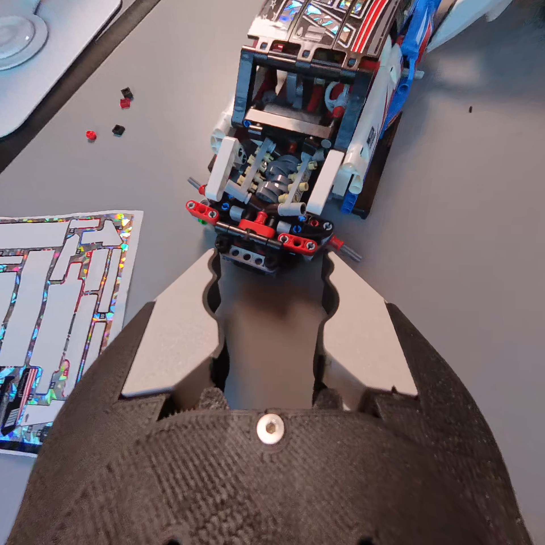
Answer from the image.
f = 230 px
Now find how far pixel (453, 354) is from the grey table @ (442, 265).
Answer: about 55 mm
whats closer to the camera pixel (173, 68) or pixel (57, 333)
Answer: pixel (57, 333)
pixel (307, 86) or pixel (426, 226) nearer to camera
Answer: pixel (307, 86)
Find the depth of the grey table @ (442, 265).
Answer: about 151 mm
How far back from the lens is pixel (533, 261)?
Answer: about 146 mm
